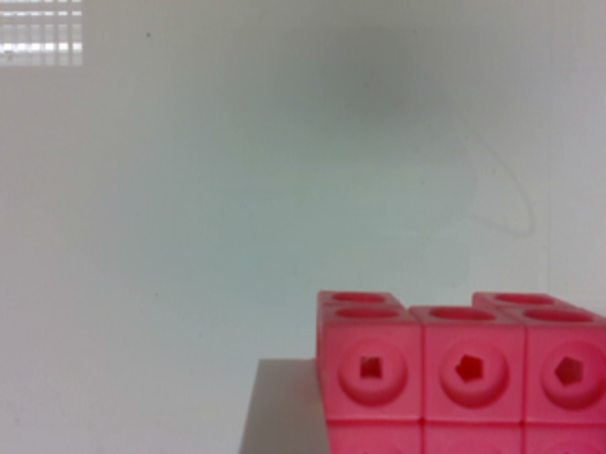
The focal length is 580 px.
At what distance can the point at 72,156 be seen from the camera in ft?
0.801

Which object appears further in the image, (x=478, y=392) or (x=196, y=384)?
(x=196, y=384)

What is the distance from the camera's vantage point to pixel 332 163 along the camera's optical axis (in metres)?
0.245

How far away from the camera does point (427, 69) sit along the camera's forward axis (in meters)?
0.243

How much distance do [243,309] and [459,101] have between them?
127mm

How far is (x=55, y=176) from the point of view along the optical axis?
0.245m

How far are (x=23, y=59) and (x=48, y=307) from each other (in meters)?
0.104

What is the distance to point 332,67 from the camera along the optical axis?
0.243m

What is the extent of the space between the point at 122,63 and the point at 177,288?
97 mm

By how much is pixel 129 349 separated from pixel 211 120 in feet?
0.339

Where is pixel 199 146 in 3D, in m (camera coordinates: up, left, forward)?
(0.033, 0.044, 0.244)

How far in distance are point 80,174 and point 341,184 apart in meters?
0.110

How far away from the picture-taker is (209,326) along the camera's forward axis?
249 mm

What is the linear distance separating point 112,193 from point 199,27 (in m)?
0.078

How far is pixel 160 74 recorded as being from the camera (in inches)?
9.55

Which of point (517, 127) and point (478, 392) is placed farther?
point (517, 127)

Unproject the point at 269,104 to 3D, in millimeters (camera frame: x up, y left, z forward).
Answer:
(51, 14, 244)

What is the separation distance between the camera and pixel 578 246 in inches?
9.78

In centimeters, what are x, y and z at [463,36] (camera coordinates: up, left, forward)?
(7.8, -6.6, 24.3)

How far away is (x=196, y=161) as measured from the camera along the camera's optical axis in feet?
0.803

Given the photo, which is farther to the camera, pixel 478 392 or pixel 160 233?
pixel 160 233
